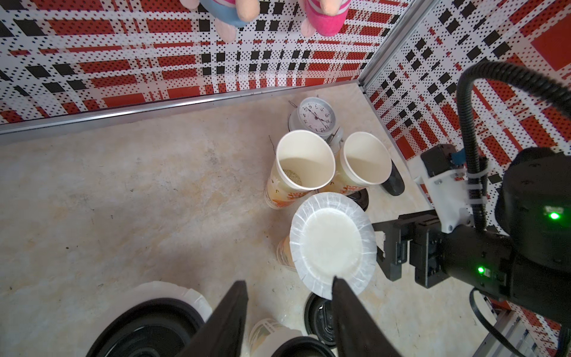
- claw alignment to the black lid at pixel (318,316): right by 53 mm, down by 282 mm
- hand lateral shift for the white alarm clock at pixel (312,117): right by 58 mm
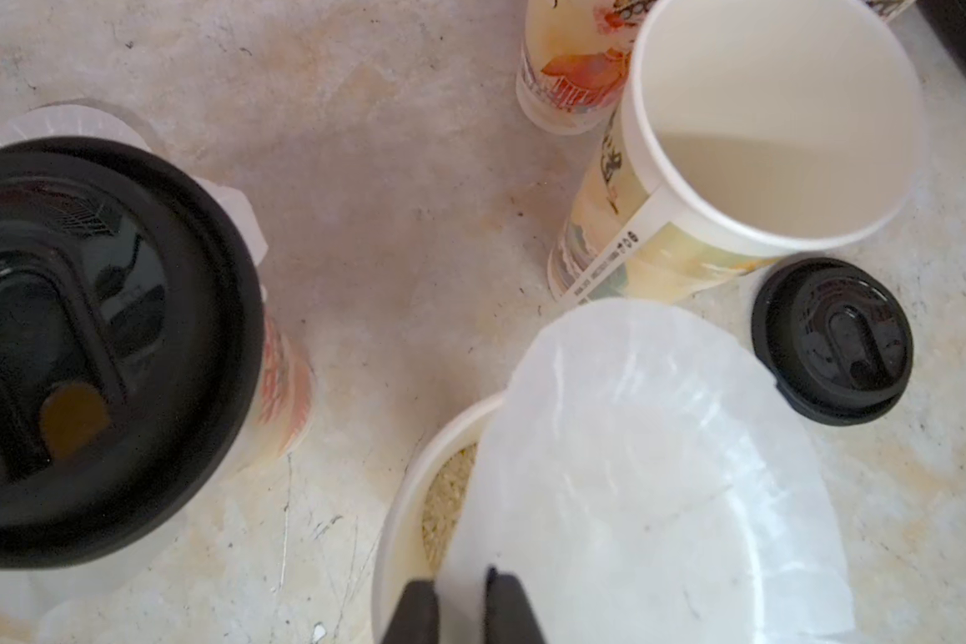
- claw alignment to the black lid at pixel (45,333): left by 83 mm, up by 29 mm
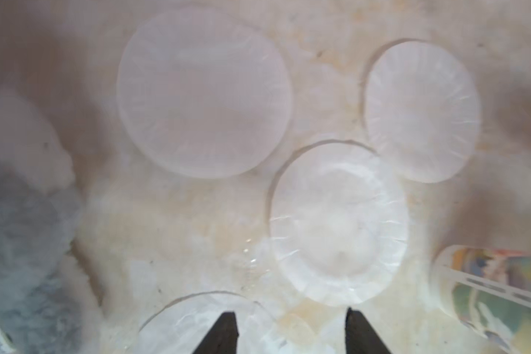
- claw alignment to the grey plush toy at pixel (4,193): left by 120 mm, up by 37 mm
